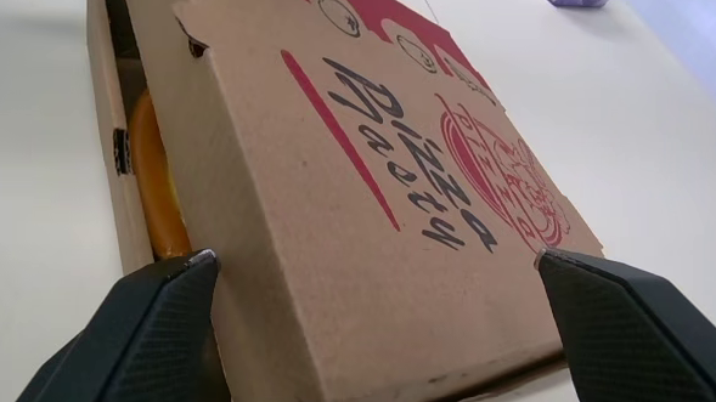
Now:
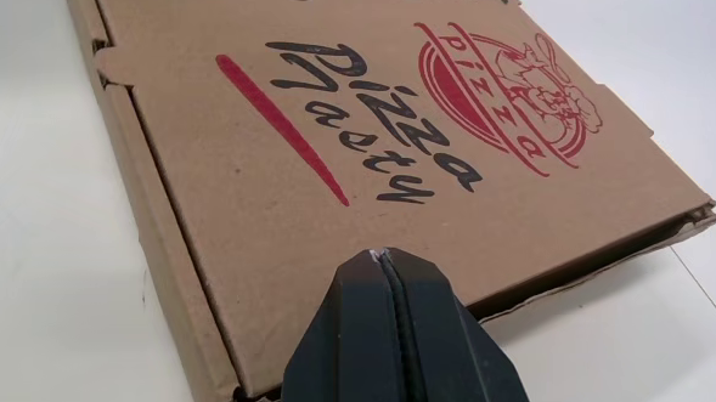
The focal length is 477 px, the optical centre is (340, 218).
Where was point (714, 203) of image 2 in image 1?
hidden
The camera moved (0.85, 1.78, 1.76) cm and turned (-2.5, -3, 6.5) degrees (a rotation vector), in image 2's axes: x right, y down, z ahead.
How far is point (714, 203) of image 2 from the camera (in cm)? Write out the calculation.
Match in image 1: hidden, so can't triangulate
Depth ≈ 16.3 cm
